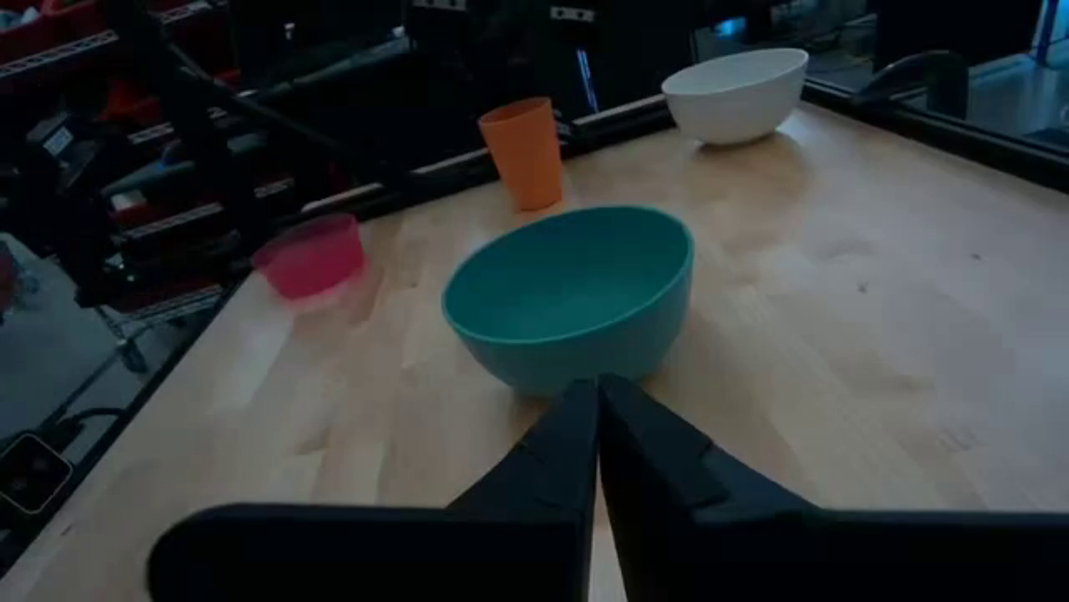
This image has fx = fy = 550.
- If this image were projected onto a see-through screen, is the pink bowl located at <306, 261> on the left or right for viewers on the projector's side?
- left
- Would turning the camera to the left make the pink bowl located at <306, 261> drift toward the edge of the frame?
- no
